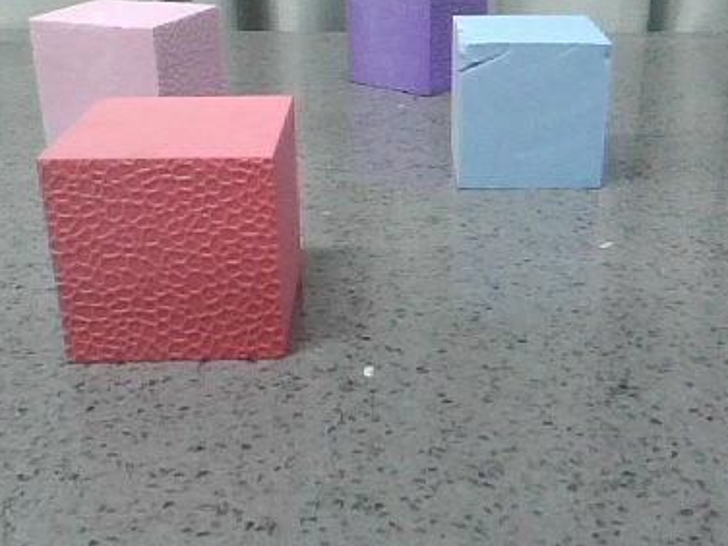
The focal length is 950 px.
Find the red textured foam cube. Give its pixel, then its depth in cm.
(169, 221), 24.9 cm
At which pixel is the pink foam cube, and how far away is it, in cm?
(84, 51), 41.4 cm
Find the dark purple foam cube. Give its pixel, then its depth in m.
(397, 22), 0.523 m
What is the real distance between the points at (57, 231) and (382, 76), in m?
0.32
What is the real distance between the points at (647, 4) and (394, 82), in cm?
25.7
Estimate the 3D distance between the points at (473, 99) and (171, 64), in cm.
13.5
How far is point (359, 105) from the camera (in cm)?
55.9
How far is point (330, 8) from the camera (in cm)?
72.8
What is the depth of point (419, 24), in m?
0.52
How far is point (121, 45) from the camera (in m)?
0.41
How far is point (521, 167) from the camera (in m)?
0.39
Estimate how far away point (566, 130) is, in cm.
38.1
